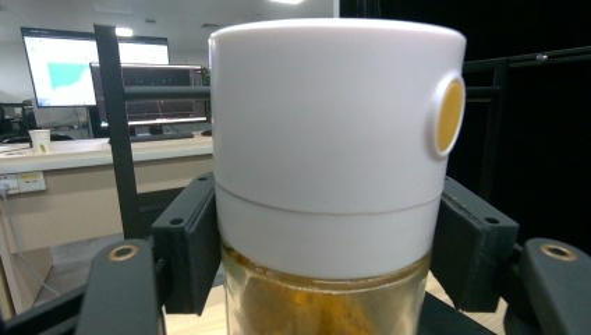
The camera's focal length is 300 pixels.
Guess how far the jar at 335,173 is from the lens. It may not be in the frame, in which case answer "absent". 5.7 cm
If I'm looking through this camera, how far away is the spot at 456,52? 5.9 cm
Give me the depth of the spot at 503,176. 99.7 cm
